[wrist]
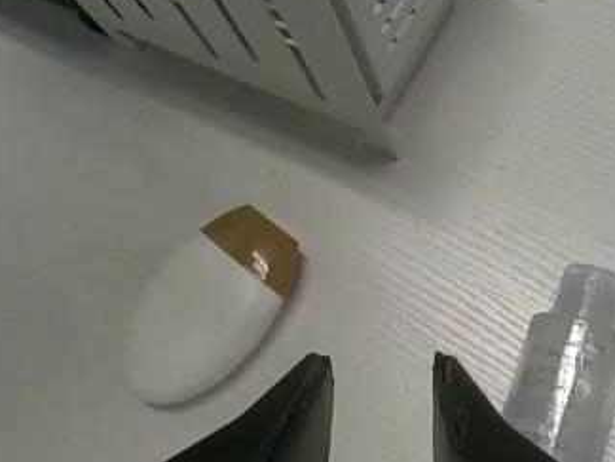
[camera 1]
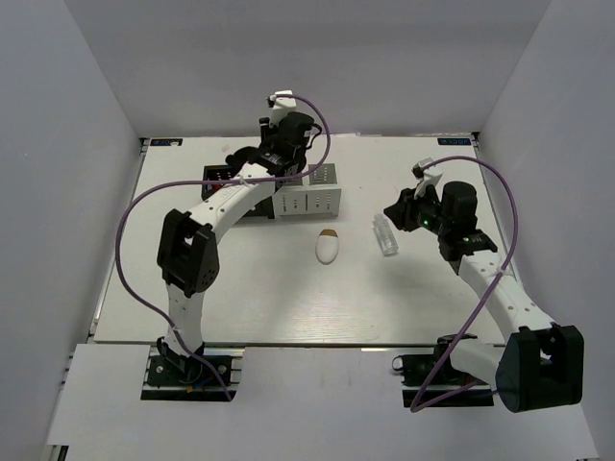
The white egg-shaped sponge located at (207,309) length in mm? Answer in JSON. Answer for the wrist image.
{"result_mm": 100}
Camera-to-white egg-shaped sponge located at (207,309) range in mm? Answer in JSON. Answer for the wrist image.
{"result_mm": 332}
